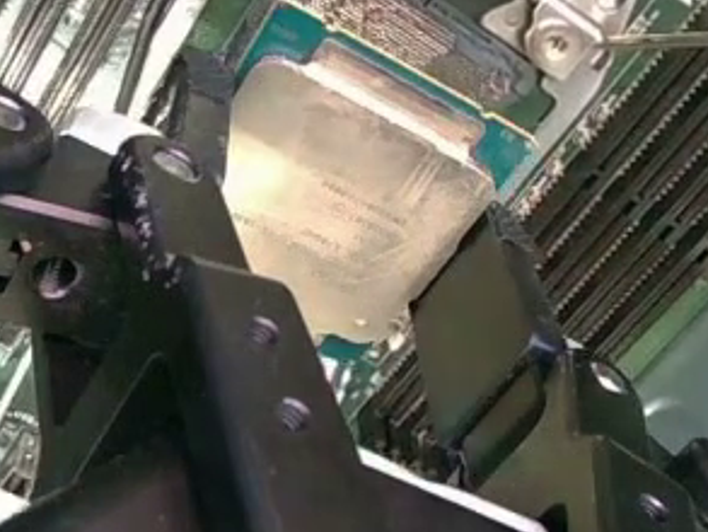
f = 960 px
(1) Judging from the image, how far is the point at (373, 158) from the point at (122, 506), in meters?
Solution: 0.081 m
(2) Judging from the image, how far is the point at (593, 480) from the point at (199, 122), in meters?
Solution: 0.064 m
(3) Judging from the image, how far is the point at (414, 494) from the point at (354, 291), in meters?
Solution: 0.069 m
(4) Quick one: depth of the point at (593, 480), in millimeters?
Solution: 96 mm
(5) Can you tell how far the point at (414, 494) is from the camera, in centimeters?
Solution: 8.8 cm
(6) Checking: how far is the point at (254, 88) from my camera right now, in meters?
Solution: 0.134 m
